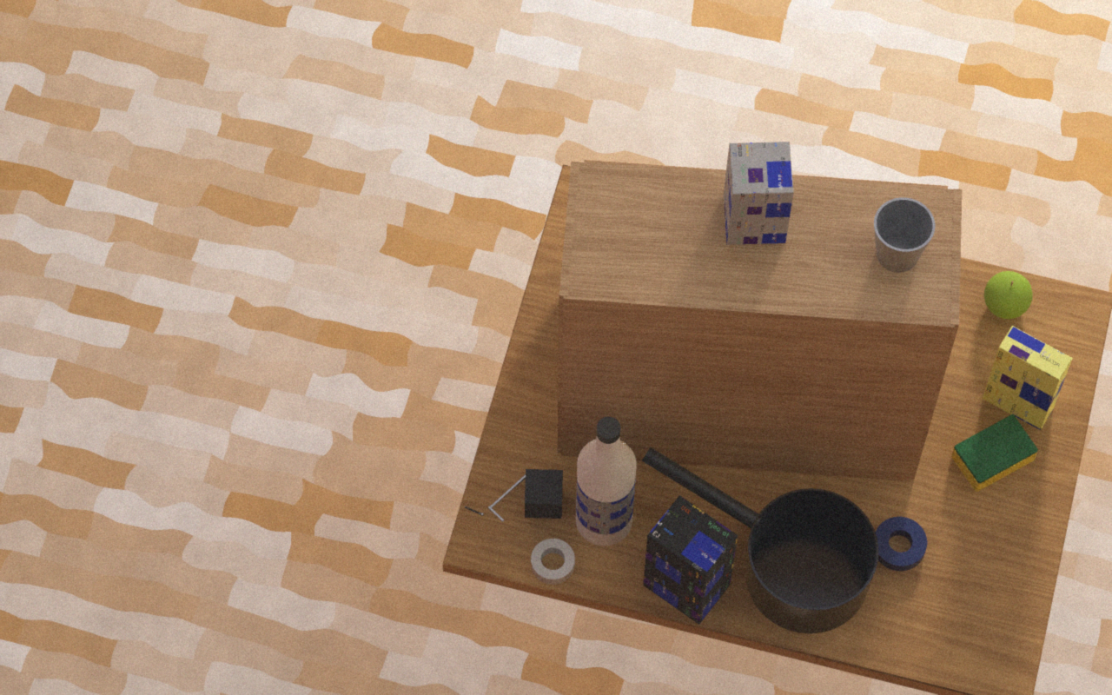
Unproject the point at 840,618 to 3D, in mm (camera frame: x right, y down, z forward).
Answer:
(372, 355, 3844)

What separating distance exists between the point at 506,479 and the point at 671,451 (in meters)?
0.226

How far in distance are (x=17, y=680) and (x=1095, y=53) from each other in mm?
2081

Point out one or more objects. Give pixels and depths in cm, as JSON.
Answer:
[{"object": "box", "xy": [689, 559], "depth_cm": 372.4}, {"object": "pot", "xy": [797, 551], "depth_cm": 391.6}]

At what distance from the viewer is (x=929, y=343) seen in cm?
358.4

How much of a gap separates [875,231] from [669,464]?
50.1cm

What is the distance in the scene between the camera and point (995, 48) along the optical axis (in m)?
5.023

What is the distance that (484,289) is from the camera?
4818mm

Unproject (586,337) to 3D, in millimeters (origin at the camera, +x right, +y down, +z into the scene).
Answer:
(38, -12, 3645)

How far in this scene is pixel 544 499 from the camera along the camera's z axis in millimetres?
3898

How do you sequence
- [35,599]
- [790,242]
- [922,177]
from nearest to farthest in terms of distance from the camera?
[790,242] → [35,599] → [922,177]

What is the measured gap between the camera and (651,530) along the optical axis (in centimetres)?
393.2

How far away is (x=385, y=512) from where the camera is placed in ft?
15.240

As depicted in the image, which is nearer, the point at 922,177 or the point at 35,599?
the point at 35,599

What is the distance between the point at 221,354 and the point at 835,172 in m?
1.064

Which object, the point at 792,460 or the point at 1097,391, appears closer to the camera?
the point at 792,460

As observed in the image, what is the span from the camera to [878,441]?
385.6 centimetres

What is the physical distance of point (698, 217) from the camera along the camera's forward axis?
360.2 centimetres
